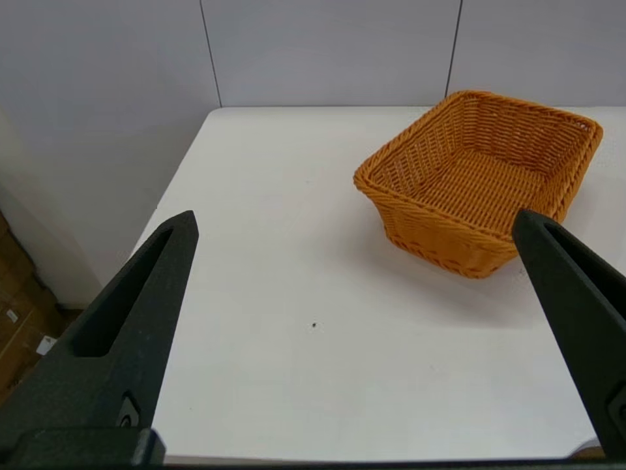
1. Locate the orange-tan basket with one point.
x=476, y=179
